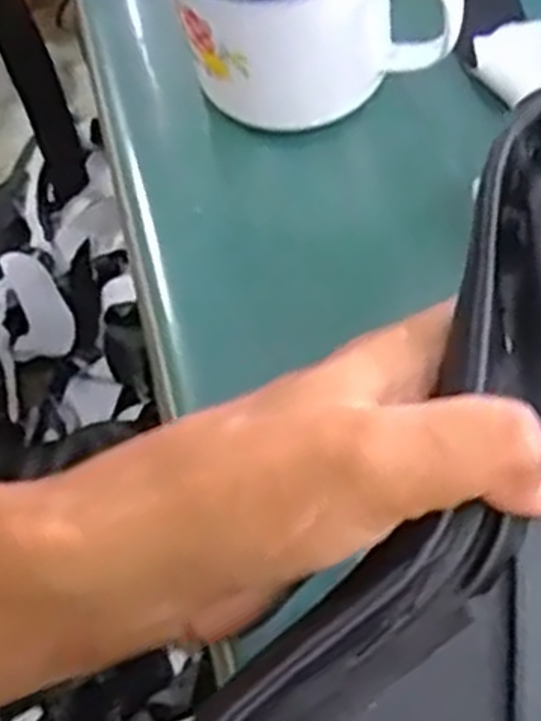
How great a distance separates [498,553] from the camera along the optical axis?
22.3 cm

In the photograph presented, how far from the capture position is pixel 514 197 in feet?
0.78

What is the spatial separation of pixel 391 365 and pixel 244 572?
0.189 feet

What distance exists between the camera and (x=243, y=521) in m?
0.21

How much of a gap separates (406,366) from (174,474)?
5.8cm

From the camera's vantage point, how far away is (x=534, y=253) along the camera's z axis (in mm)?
235

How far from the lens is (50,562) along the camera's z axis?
22.5 cm

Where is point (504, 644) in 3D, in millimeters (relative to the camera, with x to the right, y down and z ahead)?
(52, 63, 226)

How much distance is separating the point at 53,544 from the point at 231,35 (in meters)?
0.20

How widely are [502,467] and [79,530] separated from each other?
0.298ft

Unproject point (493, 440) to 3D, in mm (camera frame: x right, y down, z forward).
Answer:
(45, 16, 204)

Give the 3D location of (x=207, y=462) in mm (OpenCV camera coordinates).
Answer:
(-13, 21, 221)

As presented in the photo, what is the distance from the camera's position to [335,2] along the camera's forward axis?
0.34 metres

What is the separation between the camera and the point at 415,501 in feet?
0.68

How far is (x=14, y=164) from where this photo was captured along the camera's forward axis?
0.84 metres

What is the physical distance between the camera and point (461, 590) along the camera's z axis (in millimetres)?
223
